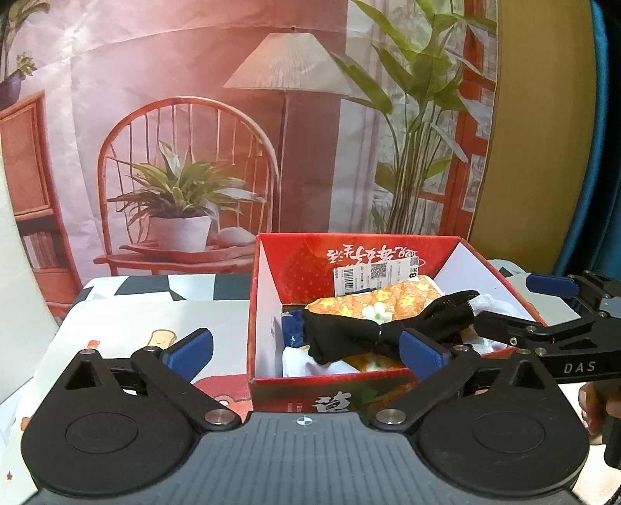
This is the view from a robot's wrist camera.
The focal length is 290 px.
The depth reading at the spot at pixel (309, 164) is 57.2 centimetres.
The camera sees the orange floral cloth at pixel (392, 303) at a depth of 33.8 centimetres.
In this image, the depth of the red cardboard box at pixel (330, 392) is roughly 19.4 centimetres.
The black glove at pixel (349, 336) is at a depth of 27.3 centimetres.
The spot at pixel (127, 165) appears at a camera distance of 50.3 centimetres.
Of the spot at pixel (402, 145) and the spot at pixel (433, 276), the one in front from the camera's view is the spot at pixel (433, 276).
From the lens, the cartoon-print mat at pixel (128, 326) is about 37.9 centimetres away.
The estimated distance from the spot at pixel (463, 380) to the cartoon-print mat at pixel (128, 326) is 44.8 centimetres.
